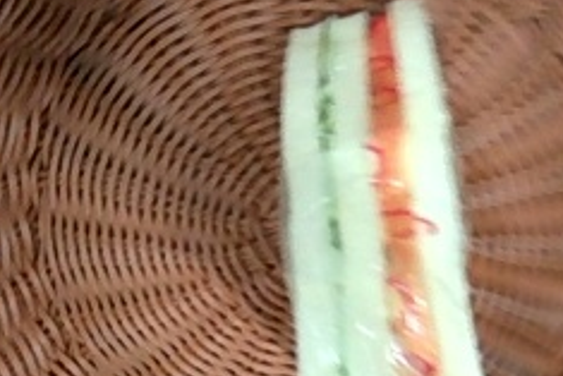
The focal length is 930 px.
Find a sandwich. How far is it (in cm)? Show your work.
Location: (384, 243)
Opposite edges: (289, 262), (465, 239)
Span in the image = sqrt((465 - 289)^2 + (262 - 239)^2) = 177 px
Real span: about 5.0 cm
Distance = focal length * real span / span in the image = 930 * 5.0 / 177 = 26.3 cm
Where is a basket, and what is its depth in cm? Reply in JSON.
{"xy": [87, 257], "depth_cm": 35.4}
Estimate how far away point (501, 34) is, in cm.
32.3
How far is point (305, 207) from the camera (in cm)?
27.0
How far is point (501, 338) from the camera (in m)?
0.348
